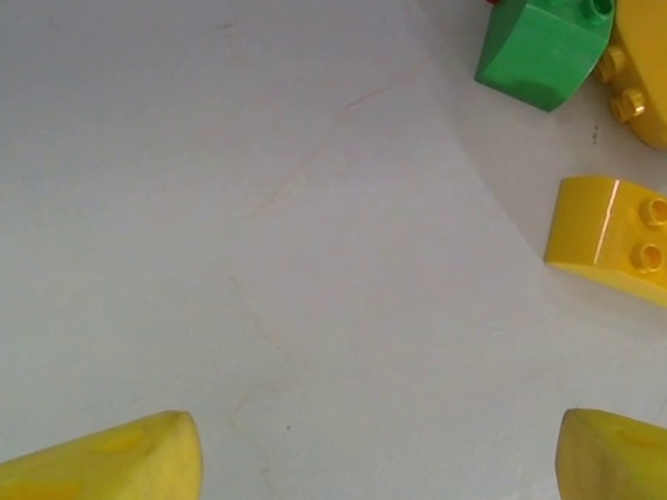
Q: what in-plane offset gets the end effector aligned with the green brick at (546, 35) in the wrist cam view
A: right 5.4cm; up 4.4cm
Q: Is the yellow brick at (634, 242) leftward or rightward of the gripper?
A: right
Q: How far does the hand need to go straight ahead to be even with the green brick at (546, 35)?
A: 12.5cm
